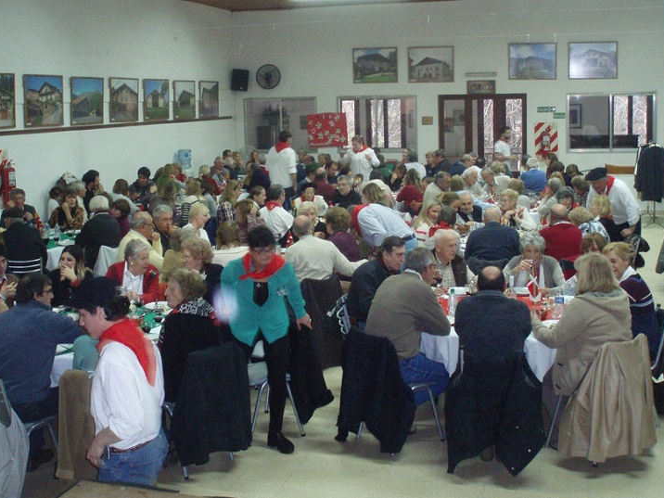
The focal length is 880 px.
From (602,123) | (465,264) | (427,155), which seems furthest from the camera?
(602,123)

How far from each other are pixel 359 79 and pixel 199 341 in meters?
13.8

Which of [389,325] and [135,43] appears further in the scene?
[135,43]

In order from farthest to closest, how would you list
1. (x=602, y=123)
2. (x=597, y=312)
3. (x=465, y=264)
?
(x=602, y=123)
(x=465, y=264)
(x=597, y=312)

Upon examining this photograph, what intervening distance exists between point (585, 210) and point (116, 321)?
5.25m

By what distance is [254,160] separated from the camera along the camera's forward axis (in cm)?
1632

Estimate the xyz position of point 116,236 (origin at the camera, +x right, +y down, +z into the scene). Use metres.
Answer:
(-2.02, -0.12, 8.24)

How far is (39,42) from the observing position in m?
11.8

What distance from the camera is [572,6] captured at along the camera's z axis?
16933 mm

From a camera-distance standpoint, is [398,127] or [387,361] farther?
[398,127]

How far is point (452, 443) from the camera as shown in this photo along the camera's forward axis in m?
4.95

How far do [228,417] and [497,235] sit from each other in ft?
10.4

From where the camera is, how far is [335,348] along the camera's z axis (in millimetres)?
7002

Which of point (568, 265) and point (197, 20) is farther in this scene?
point (197, 20)

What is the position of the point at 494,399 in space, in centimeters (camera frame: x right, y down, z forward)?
(89, 82, 487)

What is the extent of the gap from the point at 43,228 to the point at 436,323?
6273 millimetres

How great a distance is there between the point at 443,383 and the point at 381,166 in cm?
1063

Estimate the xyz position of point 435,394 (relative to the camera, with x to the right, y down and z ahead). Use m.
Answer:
(0.64, 0.90, 5.48)

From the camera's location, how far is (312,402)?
5616 millimetres

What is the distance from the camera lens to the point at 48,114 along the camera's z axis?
12.0 m

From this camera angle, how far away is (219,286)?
594 cm

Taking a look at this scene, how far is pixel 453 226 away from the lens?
8.24m

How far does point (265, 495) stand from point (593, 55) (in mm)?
14251
